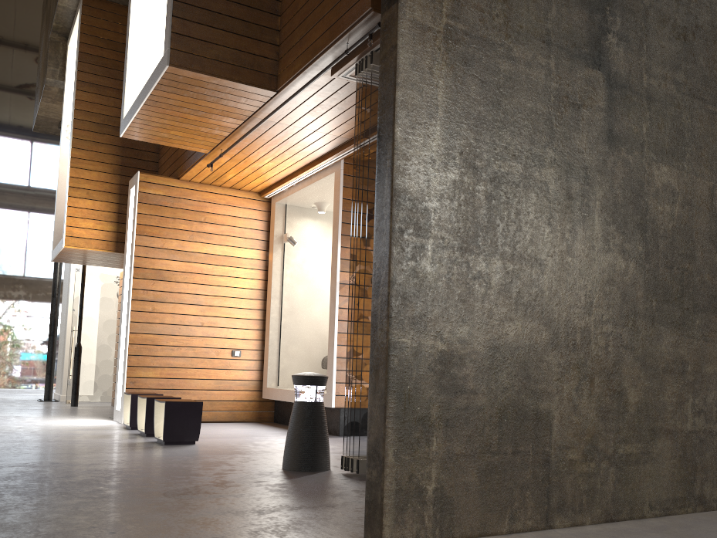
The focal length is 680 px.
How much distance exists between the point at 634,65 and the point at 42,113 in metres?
11.2

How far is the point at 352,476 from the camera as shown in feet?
15.0

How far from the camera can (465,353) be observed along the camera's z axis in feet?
9.91

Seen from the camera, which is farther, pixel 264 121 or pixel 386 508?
pixel 264 121

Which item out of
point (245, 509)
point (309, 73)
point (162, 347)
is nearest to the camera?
point (245, 509)

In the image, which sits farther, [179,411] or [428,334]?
[179,411]

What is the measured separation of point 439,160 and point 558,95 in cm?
86

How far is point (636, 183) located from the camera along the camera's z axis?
3706 millimetres

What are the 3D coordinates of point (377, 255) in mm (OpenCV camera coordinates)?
(84, -59, 2978)

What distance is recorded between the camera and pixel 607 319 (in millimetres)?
3489

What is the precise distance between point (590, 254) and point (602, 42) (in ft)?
3.77

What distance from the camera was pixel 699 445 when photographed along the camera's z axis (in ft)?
12.3

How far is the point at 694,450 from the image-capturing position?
146 inches

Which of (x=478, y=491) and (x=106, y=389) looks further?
(x=106, y=389)

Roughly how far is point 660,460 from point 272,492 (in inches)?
84.6

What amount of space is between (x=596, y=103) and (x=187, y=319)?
622 centimetres

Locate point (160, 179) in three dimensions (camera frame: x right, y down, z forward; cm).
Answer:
(-247, -112, 865)

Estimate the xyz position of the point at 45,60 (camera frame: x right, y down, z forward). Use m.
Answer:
(-5.04, -3.35, 11.27)

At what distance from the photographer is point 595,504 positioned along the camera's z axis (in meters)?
3.31

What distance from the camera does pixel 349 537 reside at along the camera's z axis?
2.88 m

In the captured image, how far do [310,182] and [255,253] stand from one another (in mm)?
1470

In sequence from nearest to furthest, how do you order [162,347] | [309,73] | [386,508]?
[386,508] < [309,73] < [162,347]

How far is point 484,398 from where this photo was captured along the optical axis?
3.04 m
